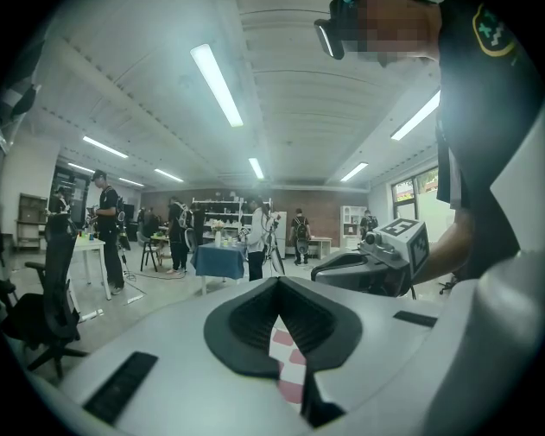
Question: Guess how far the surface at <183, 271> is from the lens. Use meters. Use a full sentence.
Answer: The depth of the surface at <183, 271> is 2.29 m.

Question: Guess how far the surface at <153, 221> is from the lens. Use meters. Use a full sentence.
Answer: The depth of the surface at <153, 221> is 4.31 m.

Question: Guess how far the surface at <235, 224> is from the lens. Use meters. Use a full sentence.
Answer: The depth of the surface at <235, 224> is 4.36 m.

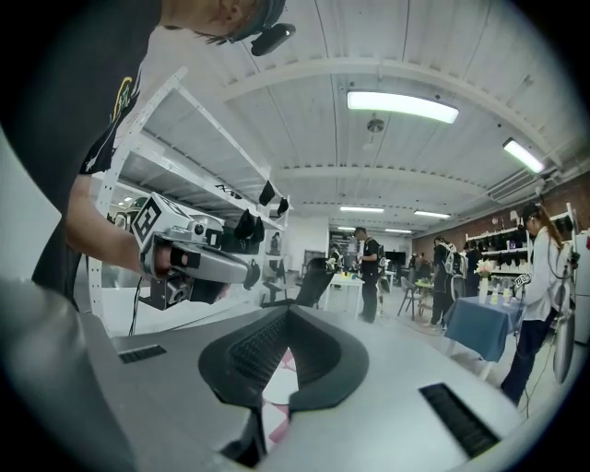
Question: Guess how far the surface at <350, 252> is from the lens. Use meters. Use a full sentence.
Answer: The depth of the surface at <350, 252> is 4.92 m.

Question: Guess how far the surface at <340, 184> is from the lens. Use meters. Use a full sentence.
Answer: The depth of the surface at <340, 184> is 3.15 m.

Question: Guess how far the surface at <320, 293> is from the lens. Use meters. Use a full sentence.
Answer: The depth of the surface at <320, 293> is 1.47 m.

